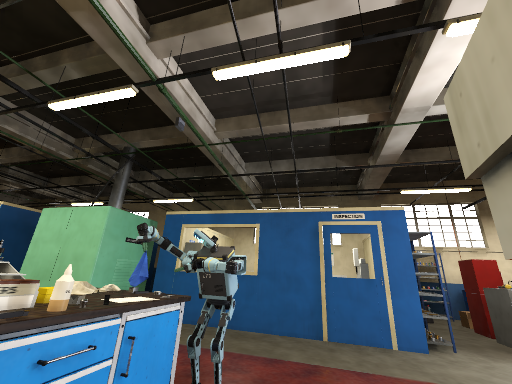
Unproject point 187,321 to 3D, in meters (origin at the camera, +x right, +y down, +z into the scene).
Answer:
(-1.396, 2.640, 4.684)

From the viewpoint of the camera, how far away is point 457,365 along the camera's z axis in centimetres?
312.3

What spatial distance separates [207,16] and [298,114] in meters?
2.590

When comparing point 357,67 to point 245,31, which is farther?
point 357,67

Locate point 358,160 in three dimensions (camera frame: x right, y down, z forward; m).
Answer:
(3.059, -0.940, 6.858)

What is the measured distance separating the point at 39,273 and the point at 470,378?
282.97 inches

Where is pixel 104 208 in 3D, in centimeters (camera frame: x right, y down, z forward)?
(-313.8, 34.2, 475.9)

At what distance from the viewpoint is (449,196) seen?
8.246m

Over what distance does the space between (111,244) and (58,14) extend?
13.065 ft

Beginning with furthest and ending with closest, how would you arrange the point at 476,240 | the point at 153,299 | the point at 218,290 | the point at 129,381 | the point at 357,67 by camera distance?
the point at 476,240 > the point at 357,67 > the point at 218,290 > the point at 153,299 > the point at 129,381

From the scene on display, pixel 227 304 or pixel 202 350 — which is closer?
pixel 227 304

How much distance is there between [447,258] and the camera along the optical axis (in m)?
7.654

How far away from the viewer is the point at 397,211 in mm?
4335

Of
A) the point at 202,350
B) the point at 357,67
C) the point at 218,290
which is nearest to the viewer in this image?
the point at 218,290

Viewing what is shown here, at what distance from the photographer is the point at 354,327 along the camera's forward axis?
387.9cm

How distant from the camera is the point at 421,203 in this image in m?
8.410

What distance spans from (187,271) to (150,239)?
17.13 inches

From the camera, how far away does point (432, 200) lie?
8.347 m

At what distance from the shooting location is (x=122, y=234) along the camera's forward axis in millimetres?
5009

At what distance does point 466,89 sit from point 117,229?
18.518 feet

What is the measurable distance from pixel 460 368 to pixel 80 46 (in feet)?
24.603

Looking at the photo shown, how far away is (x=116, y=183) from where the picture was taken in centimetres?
605.8

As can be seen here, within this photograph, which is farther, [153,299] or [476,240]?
[476,240]
